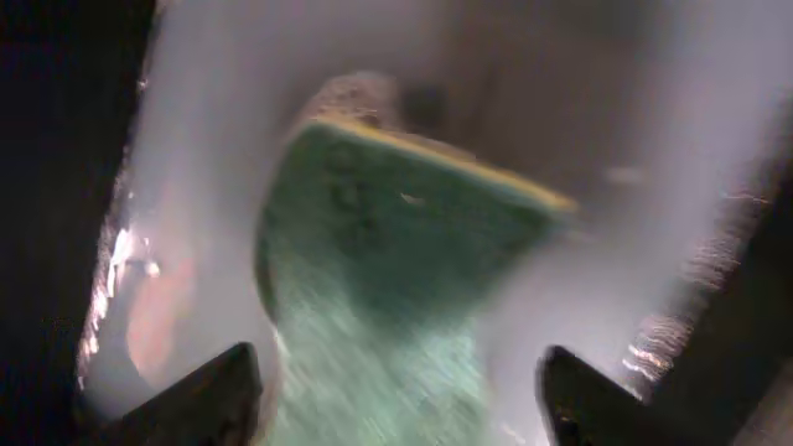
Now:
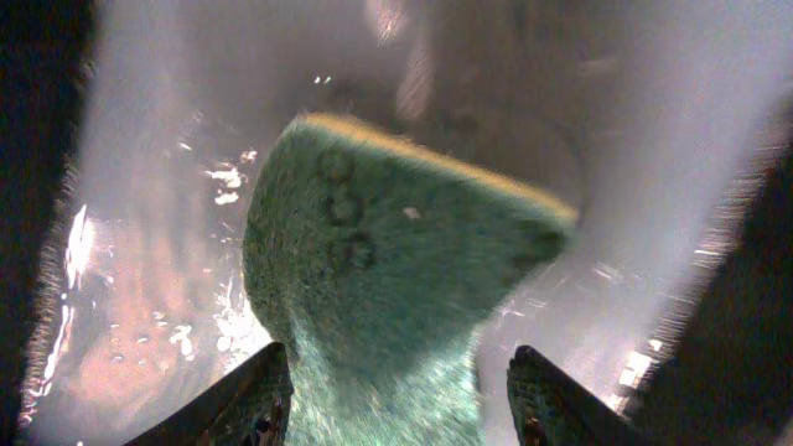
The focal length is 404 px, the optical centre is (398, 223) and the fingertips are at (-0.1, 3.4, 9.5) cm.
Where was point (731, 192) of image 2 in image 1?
[733, 196]
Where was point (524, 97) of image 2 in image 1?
[532, 87]
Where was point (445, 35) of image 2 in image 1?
[456, 28]
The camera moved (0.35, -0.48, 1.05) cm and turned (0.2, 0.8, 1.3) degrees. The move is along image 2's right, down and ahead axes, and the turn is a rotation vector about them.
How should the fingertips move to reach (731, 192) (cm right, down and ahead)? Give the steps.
Match in image 1: (733, 196)
Lens distortion: small
Corrected for the turn = (733, 196) rotated by (-0.2, -0.8, -1.3) degrees = (723, 190)
Parallax in x = 723 - 731 = -8 px, too small to triangulate
Depth: about 10.9 cm
Right of the camera = (x - centre x) * depth / focal length = (731 - 398) * 10.9 / 404 = 9.0 cm
Down from the camera = (y - centre y) * depth / focal length = (192 - 223) * 10.9 / 404 = -0.8 cm
From the fingertips = (right, down, depth) - fingertips = (9.0, -0.8, 10.9) - (-0.1, 3.4, 9.5) = (9.1, -4.2, 1.4) cm
If I closed now, would that point be between the fingertips? no
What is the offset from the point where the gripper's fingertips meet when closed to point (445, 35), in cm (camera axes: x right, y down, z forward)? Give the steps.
Match in image 1: (456, 28)
Lens distortion: small
Corrected for the turn = (456, 28) rotated by (-0.2, -0.8, -1.3) degrees = (446, 29)
Parallax in y = 29 - 35 = -6 px, too small to triangulate
Depth: about 9.8 cm
Right of the camera = (x - centre x) * depth / focal length = (445 - 398) * 9.8 / 404 = 1.1 cm
Down from the camera = (y - centre y) * depth / focal length = (35 - 223) * 9.8 / 404 = -4.6 cm
From the fingertips = (right, down, depth) - fingertips = (1.1, -4.6, 9.8) - (-0.1, 3.4, 9.5) = (1.2, -8.0, 0.3) cm
If I closed now, would that point be between the fingertips? no
